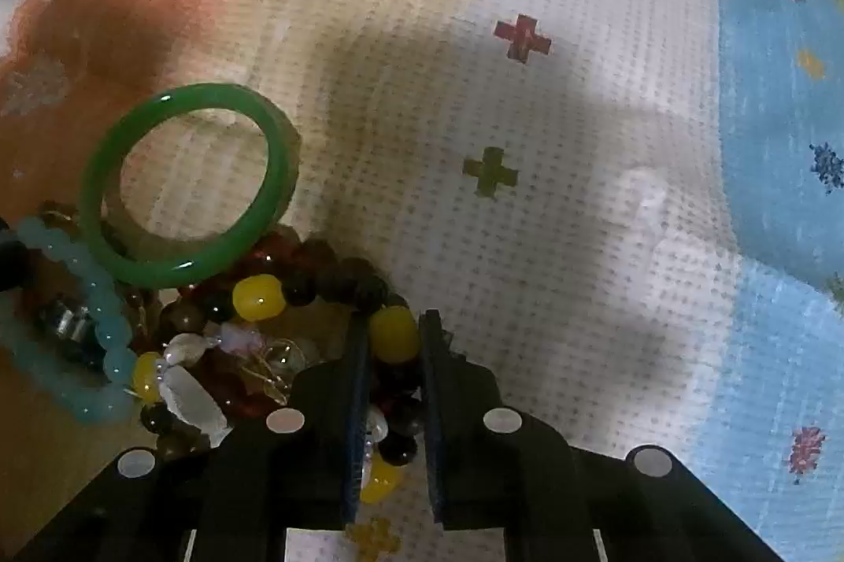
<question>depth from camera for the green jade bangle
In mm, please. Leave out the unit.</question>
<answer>123</answer>
